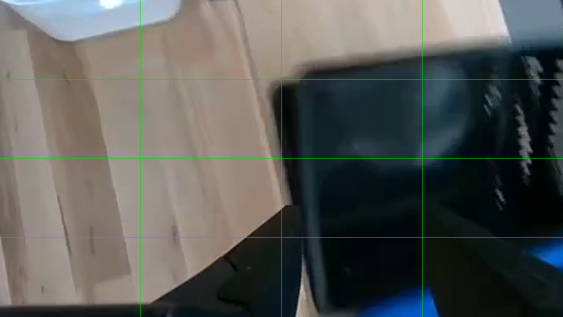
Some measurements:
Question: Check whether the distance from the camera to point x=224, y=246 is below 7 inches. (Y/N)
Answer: N

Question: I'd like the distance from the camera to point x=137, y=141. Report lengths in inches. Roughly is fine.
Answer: 15 inches or so.

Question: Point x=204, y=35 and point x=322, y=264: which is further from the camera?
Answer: Point x=204, y=35 sits farther back.

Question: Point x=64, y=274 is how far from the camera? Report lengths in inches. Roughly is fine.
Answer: Depth: 14 inches.

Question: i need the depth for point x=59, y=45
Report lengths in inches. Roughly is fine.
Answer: About 15 inches.

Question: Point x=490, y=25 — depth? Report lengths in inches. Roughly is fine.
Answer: 11 inches.

